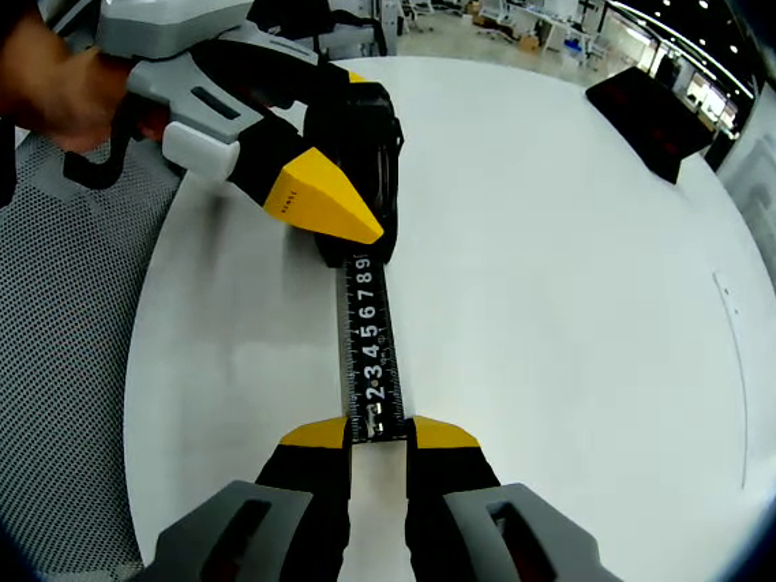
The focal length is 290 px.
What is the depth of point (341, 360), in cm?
14.2
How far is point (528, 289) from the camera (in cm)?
16.0
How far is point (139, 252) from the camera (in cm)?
18.4
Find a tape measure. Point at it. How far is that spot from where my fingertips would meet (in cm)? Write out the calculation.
Where the fingertips would meet: at (389, 405), depth ≈ 12.5 cm
Tape measure: at (371, 398), depth ≈ 11.0 cm
Forward = object depth - fingertip depth = 11.0 - 12.5 = -1.5 cm
Right of the fingertips ≈ -0.8 cm
Down from the fingertips ≈ -1.1 cm
Total distance = sqrt(forward^2 + right^2 + down^2) = sqrt((-1.5)^2 + (-0.8)^2 + (-1.1)^2) = 2.0 cm
